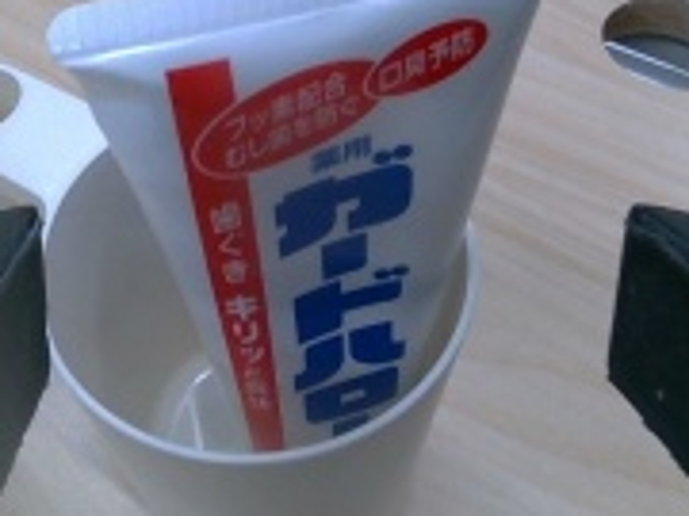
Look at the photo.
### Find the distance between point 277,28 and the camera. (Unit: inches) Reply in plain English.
The camera is separated from point 277,28 by 3.6 in.

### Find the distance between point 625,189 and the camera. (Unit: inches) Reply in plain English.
The camera is separated from point 625,189 by 10.8 in.

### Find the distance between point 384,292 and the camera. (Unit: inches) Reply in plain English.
The camera is separated from point 384,292 by 5.1 in.

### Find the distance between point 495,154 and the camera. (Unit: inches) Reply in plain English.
The camera is separated from point 495,154 by 11.1 in.

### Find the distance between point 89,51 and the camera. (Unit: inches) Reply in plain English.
The camera is separated from point 89,51 by 3.6 in.

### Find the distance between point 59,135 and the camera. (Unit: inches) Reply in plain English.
The camera is separated from point 59,135 by 6.0 in.

